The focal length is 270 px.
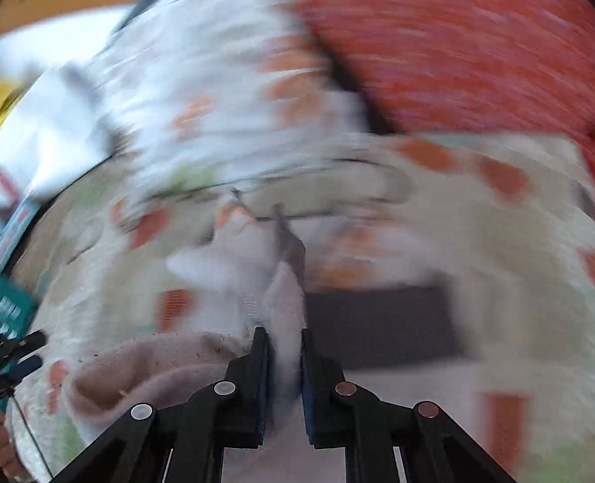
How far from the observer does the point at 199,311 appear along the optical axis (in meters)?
0.287

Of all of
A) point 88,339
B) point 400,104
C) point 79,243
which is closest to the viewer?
point 88,339

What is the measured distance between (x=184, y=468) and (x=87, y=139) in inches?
28.86

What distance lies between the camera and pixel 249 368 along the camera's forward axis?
8.4cm

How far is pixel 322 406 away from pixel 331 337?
162mm

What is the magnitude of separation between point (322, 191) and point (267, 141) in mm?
107

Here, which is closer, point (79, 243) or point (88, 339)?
point (88, 339)

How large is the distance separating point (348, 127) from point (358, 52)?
0.128m

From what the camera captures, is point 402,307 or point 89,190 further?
point 89,190

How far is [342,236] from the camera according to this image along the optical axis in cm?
28.4

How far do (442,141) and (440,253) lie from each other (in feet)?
0.726

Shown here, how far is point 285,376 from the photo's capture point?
0.309 feet

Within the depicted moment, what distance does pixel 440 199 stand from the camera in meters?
0.290

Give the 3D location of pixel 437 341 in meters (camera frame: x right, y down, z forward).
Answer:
(0.122, 0.083, 0.200)

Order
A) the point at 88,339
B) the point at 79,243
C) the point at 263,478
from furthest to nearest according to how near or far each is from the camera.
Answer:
the point at 79,243, the point at 88,339, the point at 263,478

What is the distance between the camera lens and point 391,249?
10.40 inches

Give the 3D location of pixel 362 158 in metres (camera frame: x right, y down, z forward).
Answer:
(0.092, -0.117, 0.362)

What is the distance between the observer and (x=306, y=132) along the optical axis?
0.359m

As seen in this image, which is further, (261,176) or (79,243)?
(79,243)

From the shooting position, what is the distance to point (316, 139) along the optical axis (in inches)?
14.58

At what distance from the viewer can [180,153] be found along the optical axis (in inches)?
15.06

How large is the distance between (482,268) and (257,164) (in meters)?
0.322

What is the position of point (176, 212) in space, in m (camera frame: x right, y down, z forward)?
(-0.193, -0.049, 0.406)
